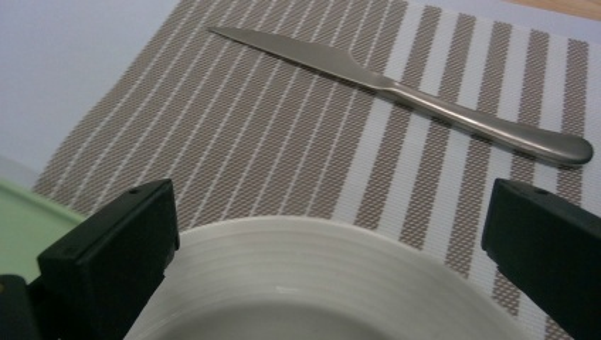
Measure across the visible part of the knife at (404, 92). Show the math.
Physical span ≈ 22.3 cm
Edges: (224, 27), (590, 159)
Span in the image = √((590 - 224)² + (159 - 27)²) = 389 px
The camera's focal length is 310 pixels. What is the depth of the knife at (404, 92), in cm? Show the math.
Depth = focal length · physical span / span in the image = 310 · 22.3 / 389 = 17.8 cm
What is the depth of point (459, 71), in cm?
18.5
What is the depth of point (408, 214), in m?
0.150
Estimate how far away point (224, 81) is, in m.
0.187
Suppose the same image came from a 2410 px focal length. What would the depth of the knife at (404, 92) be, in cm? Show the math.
Depth = focal length · physical span / span in the image = 2410 · 22.3 / 389 = 138.2 cm
